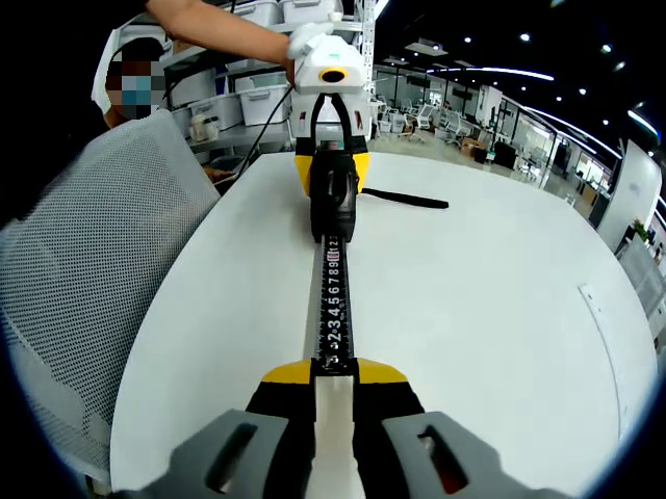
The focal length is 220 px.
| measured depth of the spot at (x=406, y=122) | 364.8 centimetres |
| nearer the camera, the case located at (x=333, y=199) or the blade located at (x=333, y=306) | The blade |
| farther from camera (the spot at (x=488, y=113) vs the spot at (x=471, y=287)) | The spot at (x=488, y=113) |
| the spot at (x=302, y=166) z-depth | 23.2 centimetres |
